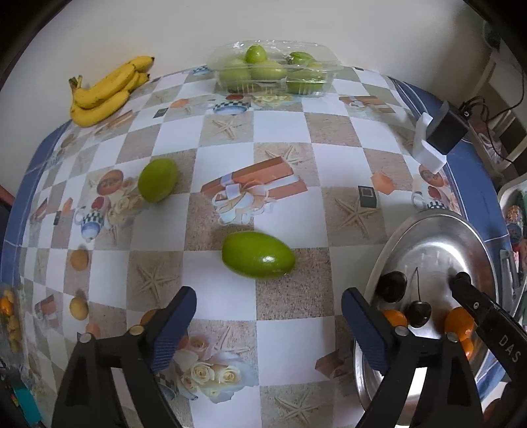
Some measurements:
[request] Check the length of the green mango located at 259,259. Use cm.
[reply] 5.7
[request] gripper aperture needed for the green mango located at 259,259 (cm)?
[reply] 3.5
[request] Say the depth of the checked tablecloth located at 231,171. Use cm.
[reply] 20.3
